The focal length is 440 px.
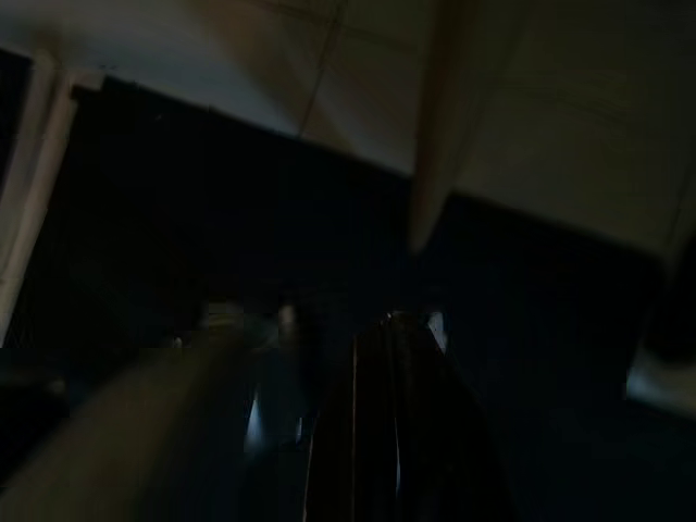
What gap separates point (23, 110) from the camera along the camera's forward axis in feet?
2.056

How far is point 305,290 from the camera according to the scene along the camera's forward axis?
60.8cm

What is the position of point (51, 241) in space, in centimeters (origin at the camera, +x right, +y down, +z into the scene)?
(-42.4, -1.8, 63.0)

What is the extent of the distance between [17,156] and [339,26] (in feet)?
1.636

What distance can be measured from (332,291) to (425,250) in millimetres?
141

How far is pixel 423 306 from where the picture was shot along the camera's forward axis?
23.77 inches

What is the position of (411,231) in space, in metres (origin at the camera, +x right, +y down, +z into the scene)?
(0.091, -0.032, 0.603)

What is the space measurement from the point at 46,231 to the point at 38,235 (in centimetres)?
1.3

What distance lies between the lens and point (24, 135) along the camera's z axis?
627mm

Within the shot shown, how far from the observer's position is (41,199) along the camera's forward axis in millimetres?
629

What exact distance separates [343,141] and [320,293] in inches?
8.49

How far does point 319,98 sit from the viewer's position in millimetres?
631

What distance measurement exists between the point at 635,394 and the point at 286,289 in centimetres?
51.3

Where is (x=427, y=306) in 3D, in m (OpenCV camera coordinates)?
(0.113, 0.071, 0.604)

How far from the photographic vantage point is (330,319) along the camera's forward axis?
604 millimetres

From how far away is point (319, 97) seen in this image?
0.631m

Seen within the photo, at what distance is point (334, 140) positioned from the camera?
622 millimetres
